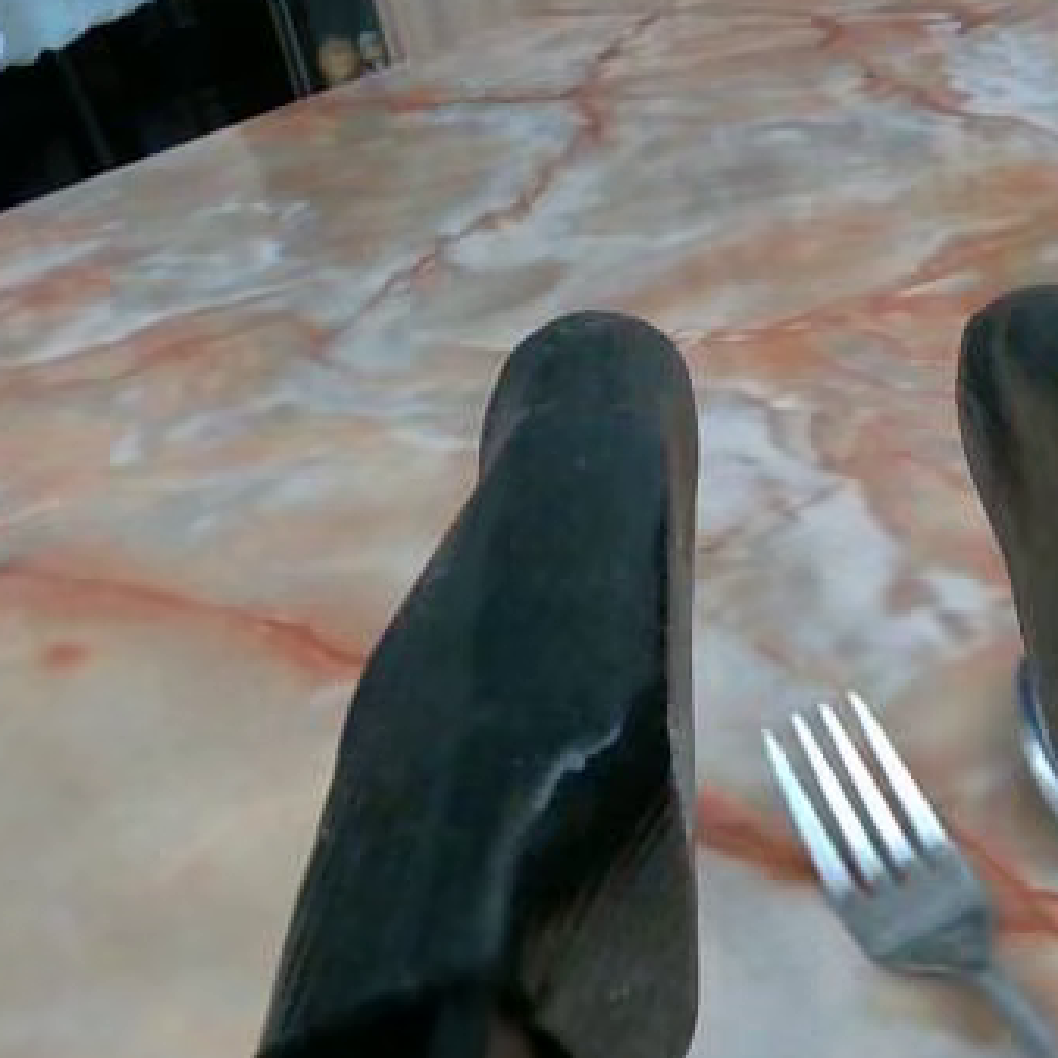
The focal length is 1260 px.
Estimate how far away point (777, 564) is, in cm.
29.8
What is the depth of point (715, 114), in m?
0.641
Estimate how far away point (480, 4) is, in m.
1.310
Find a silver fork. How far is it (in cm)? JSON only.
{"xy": [890, 846], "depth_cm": 21.9}
